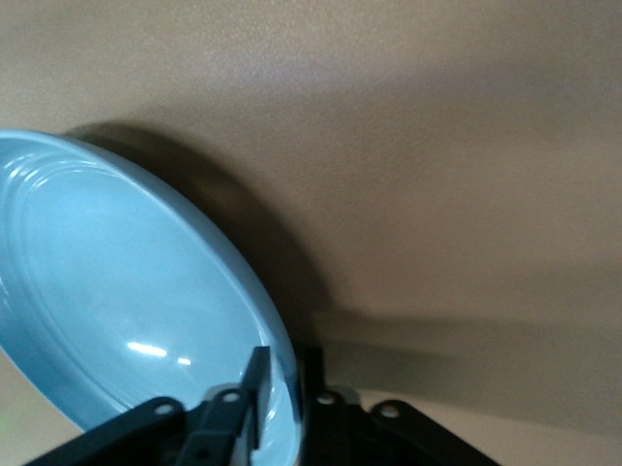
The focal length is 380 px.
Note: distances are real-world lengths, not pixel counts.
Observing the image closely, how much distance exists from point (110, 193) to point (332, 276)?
9.6 cm

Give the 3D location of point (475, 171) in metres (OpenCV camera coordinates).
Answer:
(0.044, -0.017, 0.102)

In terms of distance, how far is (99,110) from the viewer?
143 mm

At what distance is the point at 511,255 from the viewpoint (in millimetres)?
109

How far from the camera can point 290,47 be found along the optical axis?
10.6cm

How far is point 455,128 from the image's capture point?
9.9 cm

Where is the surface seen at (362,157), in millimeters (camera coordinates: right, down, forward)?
(15, -23, 113)

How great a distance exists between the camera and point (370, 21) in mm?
96

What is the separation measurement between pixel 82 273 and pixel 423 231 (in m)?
0.165

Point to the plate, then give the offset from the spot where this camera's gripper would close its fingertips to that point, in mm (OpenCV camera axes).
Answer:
[126,291], offset (-78, -32, 15)

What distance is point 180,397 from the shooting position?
0.664ft

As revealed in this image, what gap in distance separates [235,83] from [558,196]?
0.098 m

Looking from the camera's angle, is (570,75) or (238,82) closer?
(570,75)

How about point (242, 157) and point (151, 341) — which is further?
point (151, 341)

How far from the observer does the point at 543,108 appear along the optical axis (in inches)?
3.55

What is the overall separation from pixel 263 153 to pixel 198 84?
0.031 meters

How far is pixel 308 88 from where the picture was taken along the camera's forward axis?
11.0 cm

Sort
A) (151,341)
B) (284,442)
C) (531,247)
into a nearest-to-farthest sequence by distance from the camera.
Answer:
(531,247) < (284,442) < (151,341)
